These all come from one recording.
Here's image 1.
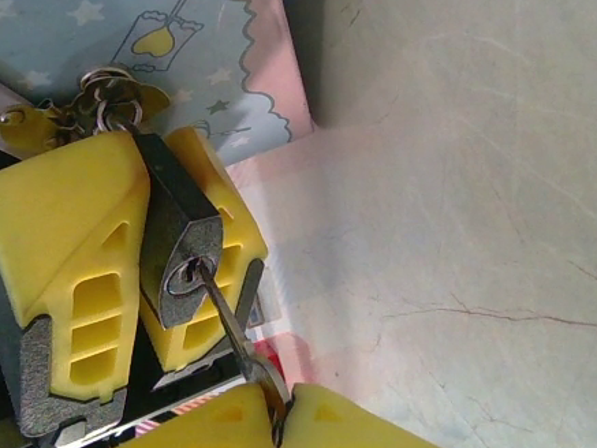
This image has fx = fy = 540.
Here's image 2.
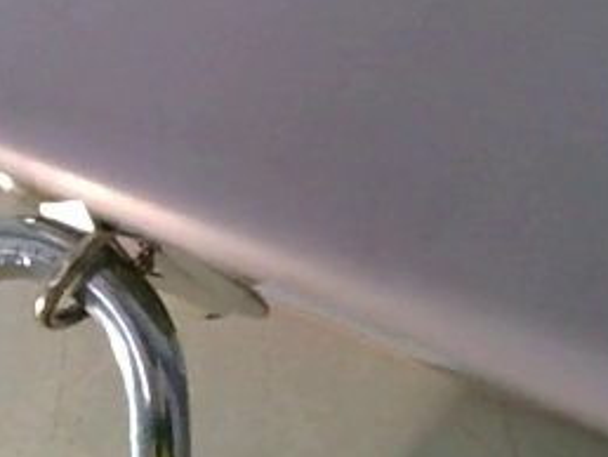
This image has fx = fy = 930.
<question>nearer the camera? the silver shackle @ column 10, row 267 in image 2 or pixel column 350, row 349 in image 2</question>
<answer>The silver shackle @ column 10, row 267 in image 2</answer>
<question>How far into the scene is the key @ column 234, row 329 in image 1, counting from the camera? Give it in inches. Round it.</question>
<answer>4 in</answer>
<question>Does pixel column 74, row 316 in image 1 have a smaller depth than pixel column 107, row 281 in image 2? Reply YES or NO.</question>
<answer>NO</answer>
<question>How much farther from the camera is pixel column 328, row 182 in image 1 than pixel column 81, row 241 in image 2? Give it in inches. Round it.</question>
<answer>5 in</answer>
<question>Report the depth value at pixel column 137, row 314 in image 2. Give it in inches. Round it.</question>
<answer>3 in</answer>
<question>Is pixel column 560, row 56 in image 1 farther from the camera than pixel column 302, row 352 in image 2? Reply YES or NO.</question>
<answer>NO</answer>
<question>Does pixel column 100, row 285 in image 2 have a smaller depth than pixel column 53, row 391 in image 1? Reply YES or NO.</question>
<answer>YES</answer>
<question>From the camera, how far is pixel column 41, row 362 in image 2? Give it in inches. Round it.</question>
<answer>5 in</answer>
